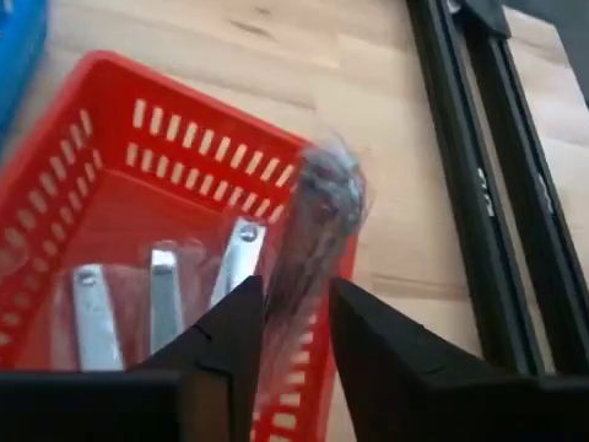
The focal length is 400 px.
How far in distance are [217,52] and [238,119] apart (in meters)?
0.108

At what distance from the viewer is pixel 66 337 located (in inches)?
5.77

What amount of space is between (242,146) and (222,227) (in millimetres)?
43

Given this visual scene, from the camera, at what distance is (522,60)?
13.94 inches

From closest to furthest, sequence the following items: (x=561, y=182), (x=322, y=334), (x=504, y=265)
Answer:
(x=322, y=334) < (x=504, y=265) < (x=561, y=182)

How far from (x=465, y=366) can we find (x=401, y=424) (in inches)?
0.54

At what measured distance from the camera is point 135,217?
0.579 feet

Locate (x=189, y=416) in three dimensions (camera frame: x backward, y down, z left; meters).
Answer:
(-0.036, 0.018, 0.010)

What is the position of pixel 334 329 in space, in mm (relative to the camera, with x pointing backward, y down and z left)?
(-101, 27, -10)

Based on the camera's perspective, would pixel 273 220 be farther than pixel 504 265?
No

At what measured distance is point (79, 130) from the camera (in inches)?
5.57

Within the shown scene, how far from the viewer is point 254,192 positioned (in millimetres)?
179

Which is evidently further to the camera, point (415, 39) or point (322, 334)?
point (415, 39)

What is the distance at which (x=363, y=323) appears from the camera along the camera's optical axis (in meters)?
0.080

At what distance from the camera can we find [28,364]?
13.8 cm

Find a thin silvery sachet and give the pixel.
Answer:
[319,209]

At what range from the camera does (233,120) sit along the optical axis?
0.154 meters

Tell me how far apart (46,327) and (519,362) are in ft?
0.742
